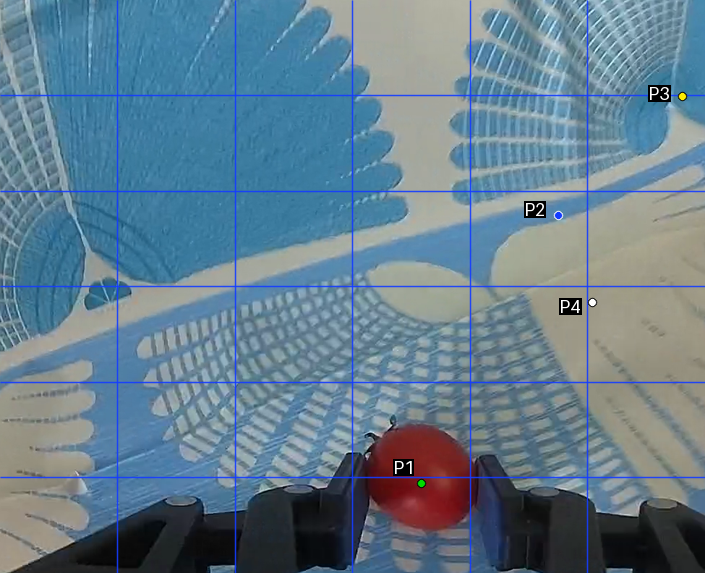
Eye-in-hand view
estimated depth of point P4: 178 mm
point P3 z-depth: 235 mm
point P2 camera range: 215 mm
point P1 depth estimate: 133 mm
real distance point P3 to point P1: 242 mm
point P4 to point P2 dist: 51 mm
